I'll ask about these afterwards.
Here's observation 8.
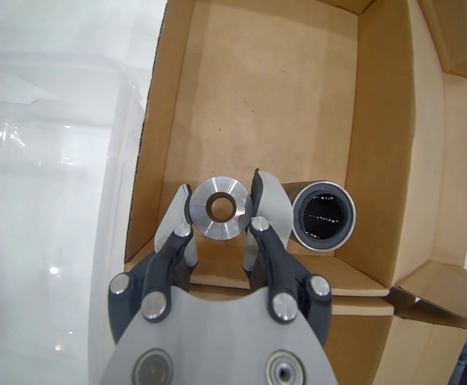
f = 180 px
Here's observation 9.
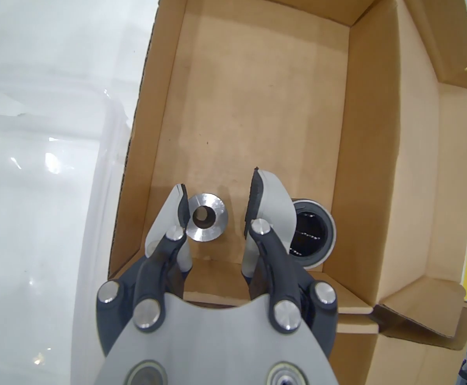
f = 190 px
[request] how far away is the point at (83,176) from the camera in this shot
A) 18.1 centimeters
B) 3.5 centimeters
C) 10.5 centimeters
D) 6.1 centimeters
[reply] A
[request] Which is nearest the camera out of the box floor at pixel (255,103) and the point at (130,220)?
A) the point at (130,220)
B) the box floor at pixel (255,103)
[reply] A
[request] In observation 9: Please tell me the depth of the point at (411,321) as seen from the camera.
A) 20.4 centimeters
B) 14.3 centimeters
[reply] B
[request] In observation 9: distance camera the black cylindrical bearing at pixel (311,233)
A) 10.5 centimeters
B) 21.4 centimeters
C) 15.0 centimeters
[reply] C
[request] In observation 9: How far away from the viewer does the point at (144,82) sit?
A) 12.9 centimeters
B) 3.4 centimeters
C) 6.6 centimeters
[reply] A
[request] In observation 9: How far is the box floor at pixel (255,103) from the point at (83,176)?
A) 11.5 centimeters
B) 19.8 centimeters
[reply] B
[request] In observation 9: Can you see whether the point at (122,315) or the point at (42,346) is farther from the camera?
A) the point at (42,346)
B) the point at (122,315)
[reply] A
